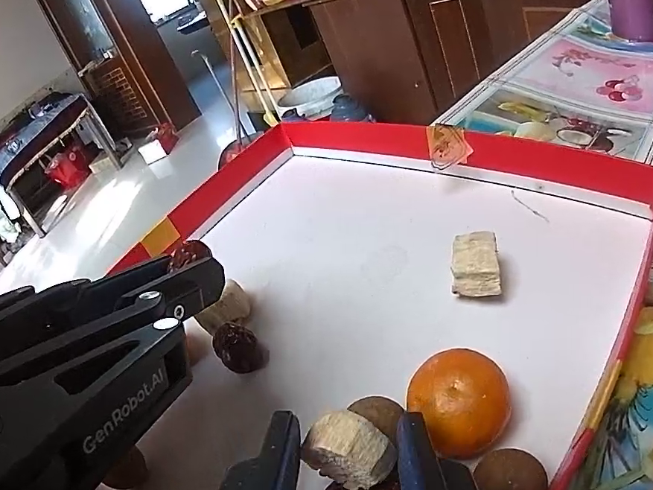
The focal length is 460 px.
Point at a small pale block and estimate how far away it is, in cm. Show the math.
Pixel: (474, 250)
Edges: (472, 232), (477, 297)
Size in the image = sqrt((477 - 472)^2 + (297 - 232)^2) = 65 px
True size: about 2.5 cm
Depth = focal length * true size / size in the image = 460 * 2.5 / 65 = 17.7 cm
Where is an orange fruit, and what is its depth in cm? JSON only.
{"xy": [458, 392], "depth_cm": 12.8}
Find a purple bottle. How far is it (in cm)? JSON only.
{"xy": [628, 18], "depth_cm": 34.9}
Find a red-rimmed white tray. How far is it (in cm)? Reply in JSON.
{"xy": [334, 223], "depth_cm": 25.3}
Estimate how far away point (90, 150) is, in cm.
339.6
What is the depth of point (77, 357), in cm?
10.1
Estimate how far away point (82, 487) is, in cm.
7.9
